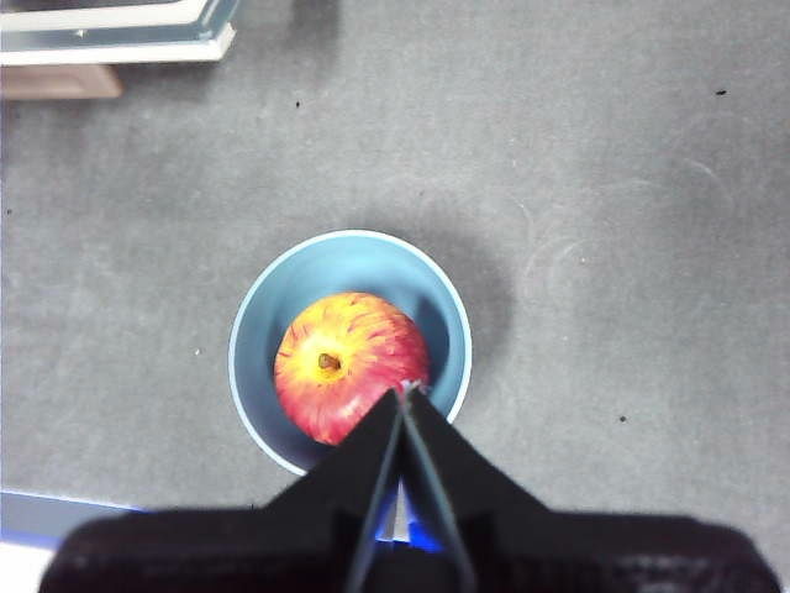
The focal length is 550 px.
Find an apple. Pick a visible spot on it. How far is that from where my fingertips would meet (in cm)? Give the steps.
Where the fingertips would meet: pixel (404, 402), depth ≈ 13.4 cm
Apple: pixel (352, 346), depth ≈ 25.5 cm
Forward = object depth - fingertip depth = 25.5 - 13.4 = 12.1 cm
Right of the fingertips ≈ -2.4 cm
Down from the fingertips ≈ -0.2 cm
Straight-line distance = sqrt(forward^2 + right^2 + down^2) = sqrt(12.1^2 + (-2.4)^2 + (-0.2)^2) = 12.3 cm
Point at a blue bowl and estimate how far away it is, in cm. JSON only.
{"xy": [372, 262], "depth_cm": 30.3}
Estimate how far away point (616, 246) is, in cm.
30.4
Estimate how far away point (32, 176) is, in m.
0.391
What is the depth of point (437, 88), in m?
0.341
